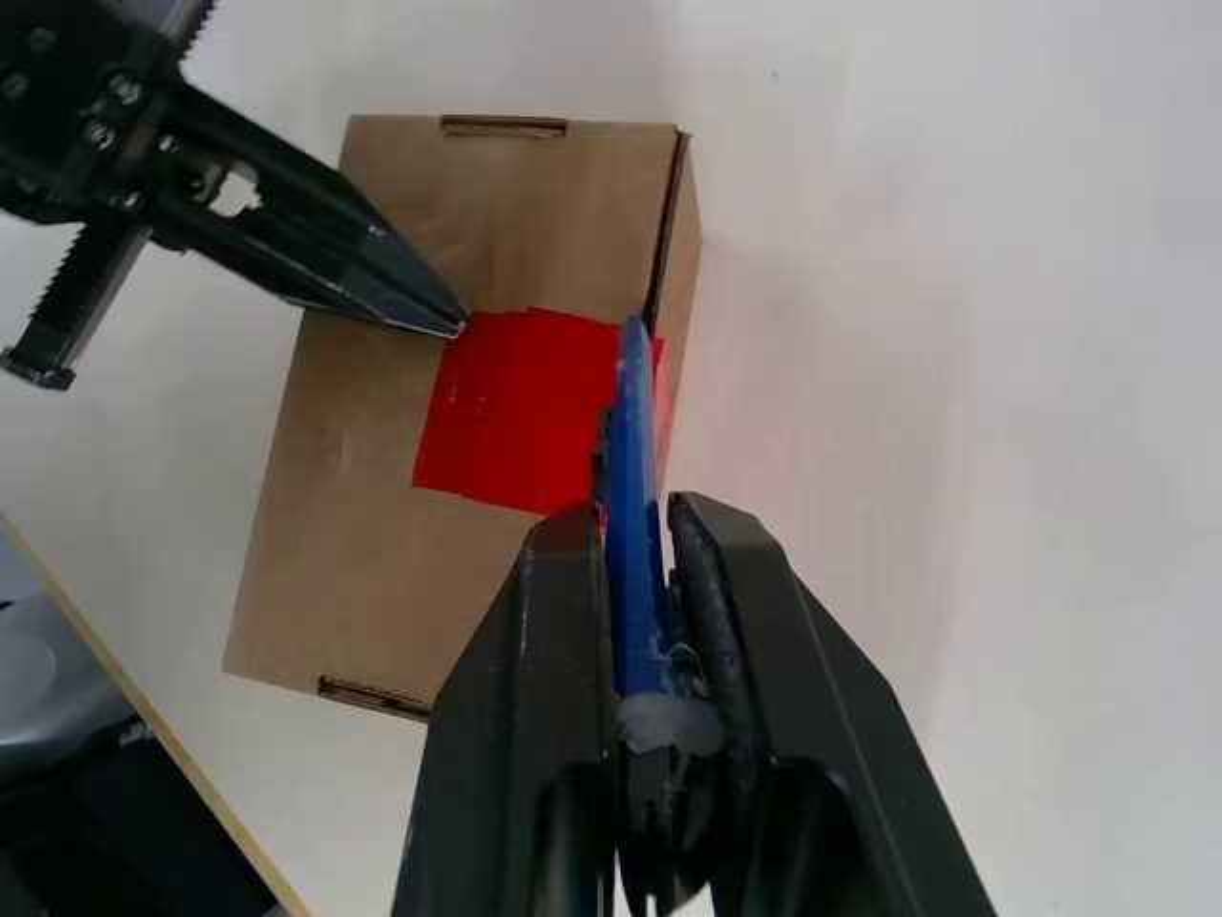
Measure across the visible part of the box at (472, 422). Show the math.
Actual size ≈ 13.3 cm
Opposite edges: (404, 713), (545, 119)
Size in pixels = sqrt((545 - 404)^2 + (713 - 119)^2) = 611 px
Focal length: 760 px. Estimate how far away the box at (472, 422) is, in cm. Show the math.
Depth = focal length * actual size / size in pixels = 760 * 13.3 / 611 = 16.5 cm
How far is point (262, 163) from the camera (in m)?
0.149
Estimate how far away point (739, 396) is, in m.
0.226
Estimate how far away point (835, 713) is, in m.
0.061
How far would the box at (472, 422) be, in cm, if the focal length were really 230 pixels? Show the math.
Depth = focal length * actual size / size in pixels = 230 * 13.3 / 611 = 5.0 cm
